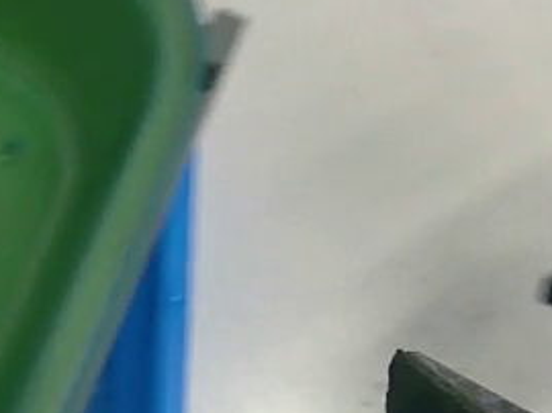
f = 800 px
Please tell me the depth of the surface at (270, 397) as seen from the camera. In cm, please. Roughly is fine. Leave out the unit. 52
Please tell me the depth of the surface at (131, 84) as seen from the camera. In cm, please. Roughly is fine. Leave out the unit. 27
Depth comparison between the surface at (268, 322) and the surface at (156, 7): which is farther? surface at (268, 322)
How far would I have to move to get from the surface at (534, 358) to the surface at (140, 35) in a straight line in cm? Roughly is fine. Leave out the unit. 41
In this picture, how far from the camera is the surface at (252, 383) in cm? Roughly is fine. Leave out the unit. 52
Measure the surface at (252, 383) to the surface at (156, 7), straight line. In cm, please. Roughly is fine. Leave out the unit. 32
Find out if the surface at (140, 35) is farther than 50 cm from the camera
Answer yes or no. no
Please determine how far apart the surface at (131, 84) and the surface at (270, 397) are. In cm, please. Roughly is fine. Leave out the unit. 30
